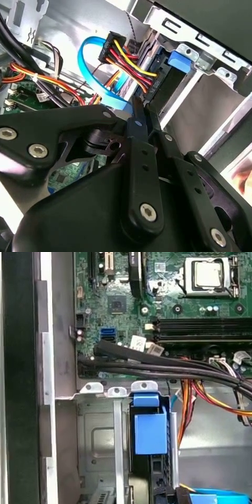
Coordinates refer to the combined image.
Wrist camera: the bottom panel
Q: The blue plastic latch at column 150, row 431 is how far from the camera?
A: 0.172 meters.
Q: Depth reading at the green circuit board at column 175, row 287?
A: 0.320 meters.
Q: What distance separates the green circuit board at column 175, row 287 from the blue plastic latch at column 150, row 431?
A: 0.210 meters.
